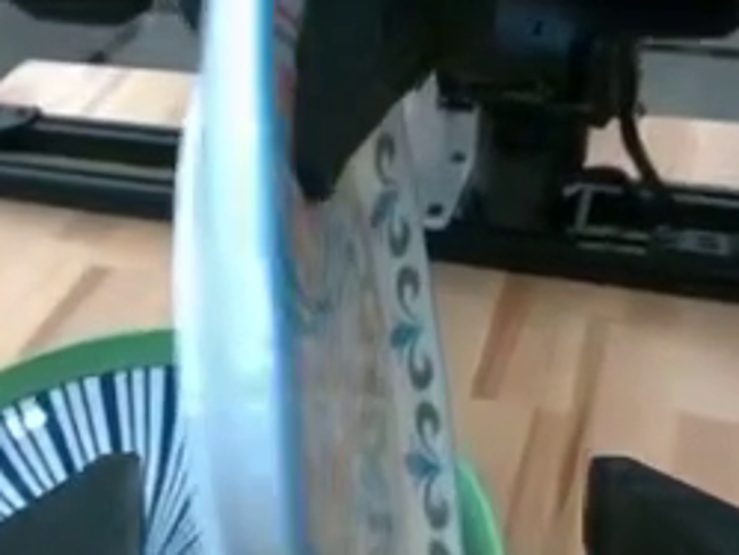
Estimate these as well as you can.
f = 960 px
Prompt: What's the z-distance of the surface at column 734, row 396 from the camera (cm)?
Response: 42.6

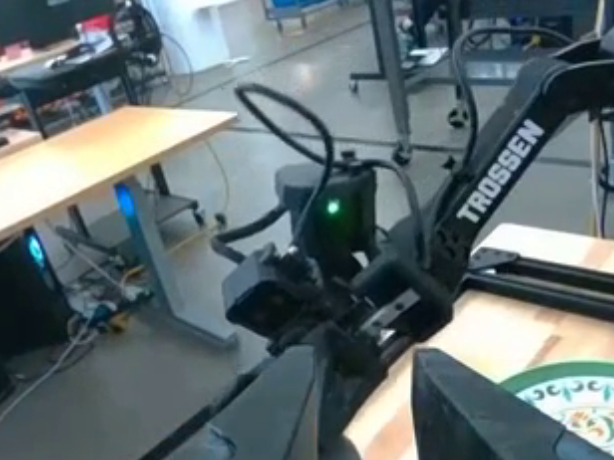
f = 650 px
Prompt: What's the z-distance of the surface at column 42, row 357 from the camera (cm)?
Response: 258.1

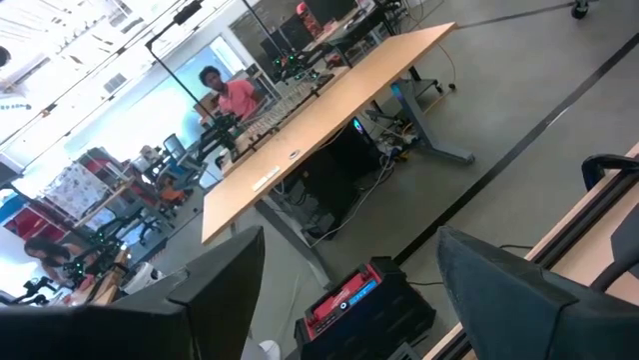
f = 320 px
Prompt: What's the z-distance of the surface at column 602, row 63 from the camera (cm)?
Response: 201.1

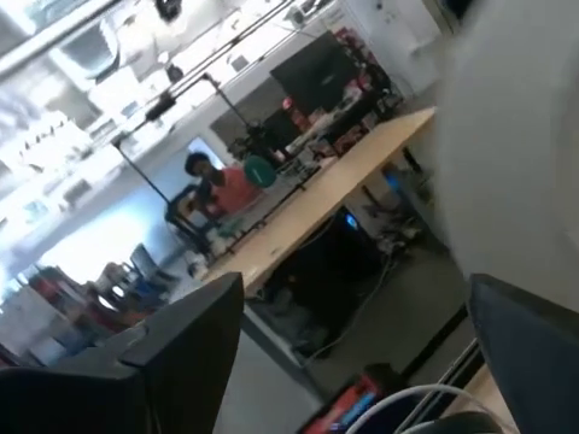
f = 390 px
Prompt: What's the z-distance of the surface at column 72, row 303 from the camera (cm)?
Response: 431.9

